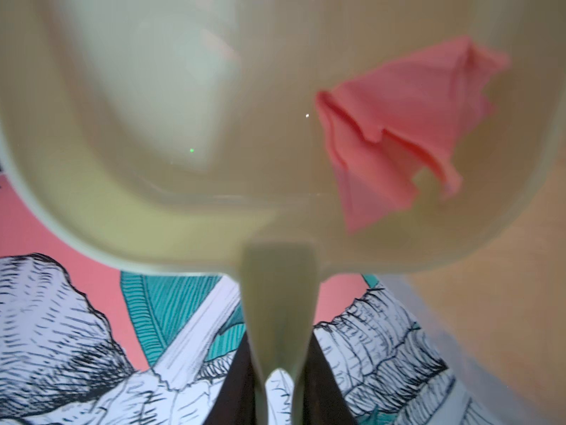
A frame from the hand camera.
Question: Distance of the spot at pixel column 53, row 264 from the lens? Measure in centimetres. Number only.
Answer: 37.1

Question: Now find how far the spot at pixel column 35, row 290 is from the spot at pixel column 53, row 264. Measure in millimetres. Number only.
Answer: 40

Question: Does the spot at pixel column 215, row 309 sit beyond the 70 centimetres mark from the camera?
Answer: No.

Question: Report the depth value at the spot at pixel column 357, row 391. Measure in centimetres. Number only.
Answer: 36.1

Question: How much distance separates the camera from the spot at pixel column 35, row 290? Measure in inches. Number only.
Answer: 14.2

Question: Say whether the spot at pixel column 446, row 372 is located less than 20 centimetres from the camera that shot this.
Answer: No.

